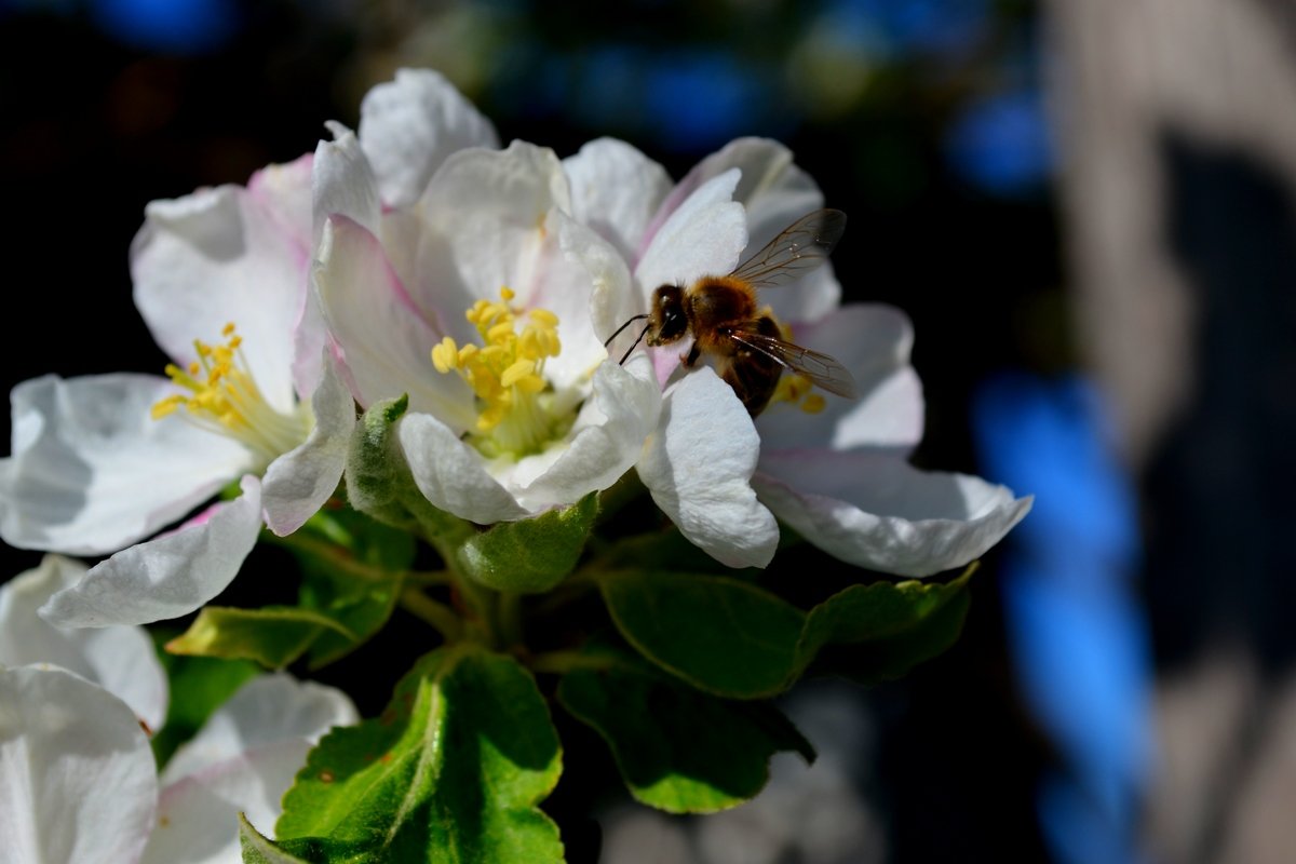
From the lens, the white flower seen at (783, 442) is about 0.136 meters away.
From the lens, the honey bee is about 0.132 meters away.
From the lens, the green leaf seen at (676, 734) is about 0.127 meters away.
From the lens, the pink-tinged petal seen at (887, 509) is about 0.131 meters away.
From the lens, the point at (558, 624) is about 0.134 meters away.
From the lens, the point at (585, 185) is about 0.132 meters away.
